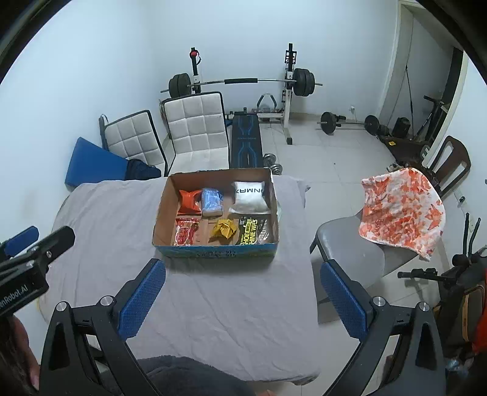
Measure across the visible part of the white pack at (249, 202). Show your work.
Physical span ≈ 10.0 cm
Edges: (249, 182), (249, 213)
Apparent span = 213 − 182 = 31 px
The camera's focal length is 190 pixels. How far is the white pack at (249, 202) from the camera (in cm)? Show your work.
Depth = focal length × physical span / apparent span = 190 × 10.0 / 31 = 61.3 cm
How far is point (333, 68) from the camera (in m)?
1.61
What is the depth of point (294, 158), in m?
1.83
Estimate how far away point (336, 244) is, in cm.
83.5
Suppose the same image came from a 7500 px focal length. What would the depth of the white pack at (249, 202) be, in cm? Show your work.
Depth = focal length × physical span / apparent span = 7500 × 10.0 / 31 = 2419.4 cm
